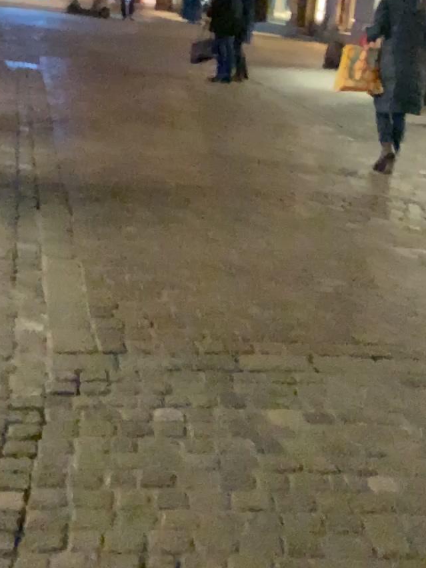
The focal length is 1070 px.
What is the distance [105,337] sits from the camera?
12.3ft

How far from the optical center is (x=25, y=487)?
2.67 meters

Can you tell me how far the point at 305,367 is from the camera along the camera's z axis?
363 centimetres

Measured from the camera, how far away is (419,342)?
157 inches

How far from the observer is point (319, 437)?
10.2 feet

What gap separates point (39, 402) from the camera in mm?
3161

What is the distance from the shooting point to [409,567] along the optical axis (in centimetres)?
246

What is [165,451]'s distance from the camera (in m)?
2.93
